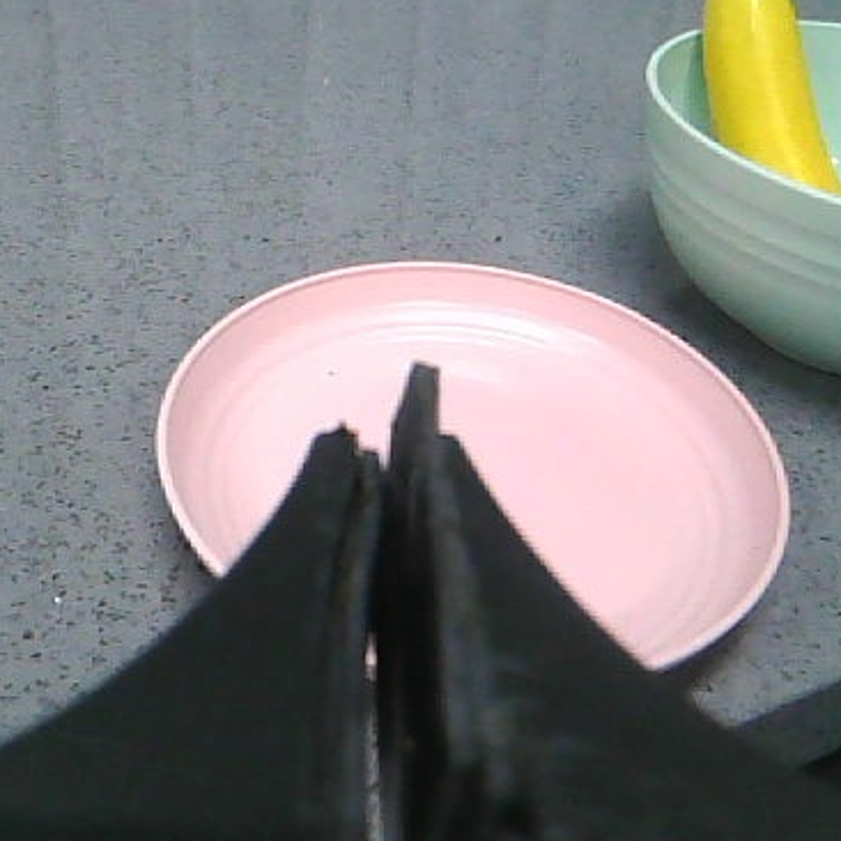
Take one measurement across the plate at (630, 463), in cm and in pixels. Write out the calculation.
Actual size: about 19.4 cm
Edge pixels: (171, 380), (789, 513)
Size in pixels = sqrt((789 - 171)^2 + (513 - 380)^2) = 632 px
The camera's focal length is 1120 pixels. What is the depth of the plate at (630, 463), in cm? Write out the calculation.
Depth = focal length * actual size / size in pixels = 1120 * 19.4 / 632 = 34.4 cm
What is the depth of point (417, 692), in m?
0.089
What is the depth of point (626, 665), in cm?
7.7
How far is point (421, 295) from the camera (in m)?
0.438
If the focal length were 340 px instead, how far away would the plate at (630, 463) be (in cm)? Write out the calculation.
Depth = focal length * actual size / size in pixels = 340 * 19.4 / 632 = 10.4 cm
